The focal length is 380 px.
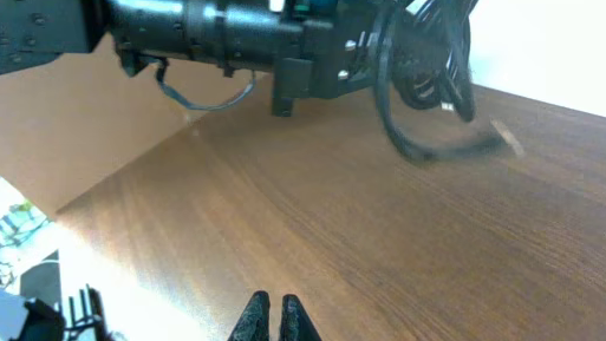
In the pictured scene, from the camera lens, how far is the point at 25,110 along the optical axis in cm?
76.1

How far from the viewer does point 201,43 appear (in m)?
0.22

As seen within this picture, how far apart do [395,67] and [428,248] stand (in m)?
0.31

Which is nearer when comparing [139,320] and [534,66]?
[139,320]

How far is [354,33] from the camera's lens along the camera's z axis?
217 mm

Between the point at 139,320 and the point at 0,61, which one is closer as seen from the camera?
the point at 0,61

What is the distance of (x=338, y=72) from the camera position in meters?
0.24

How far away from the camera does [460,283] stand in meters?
0.44

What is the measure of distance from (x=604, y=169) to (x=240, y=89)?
790mm

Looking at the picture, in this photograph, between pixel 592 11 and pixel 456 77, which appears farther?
pixel 592 11

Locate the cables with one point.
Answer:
[429, 48]

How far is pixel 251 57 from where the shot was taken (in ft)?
0.74

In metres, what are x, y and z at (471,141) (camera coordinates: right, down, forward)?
(0.258, -0.045, 0.605)

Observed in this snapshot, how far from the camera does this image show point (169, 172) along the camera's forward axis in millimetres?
835

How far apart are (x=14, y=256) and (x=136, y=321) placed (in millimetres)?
2304

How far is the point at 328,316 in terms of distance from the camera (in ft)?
1.51

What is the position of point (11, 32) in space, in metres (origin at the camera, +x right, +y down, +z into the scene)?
(-0.155, -0.073, 0.193)

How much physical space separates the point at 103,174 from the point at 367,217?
68.2cm
